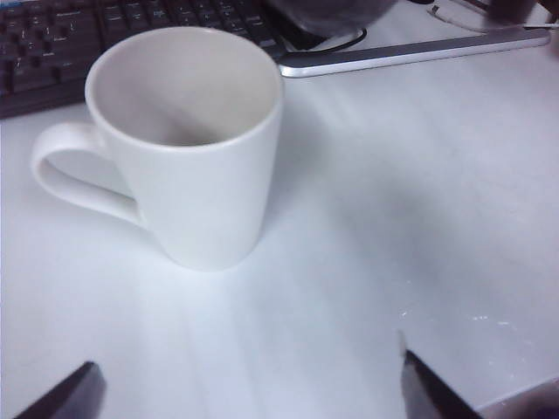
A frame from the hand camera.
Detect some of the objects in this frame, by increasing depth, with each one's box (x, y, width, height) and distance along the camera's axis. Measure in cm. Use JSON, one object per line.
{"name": "white mug", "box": [31, 27, 252, 244], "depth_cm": 23.3}
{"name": "black keyboard", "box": [0, 0, 286, 118], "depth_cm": 32.7}
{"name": "white cable", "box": [427, 5, 132, 28], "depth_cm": 44.5}

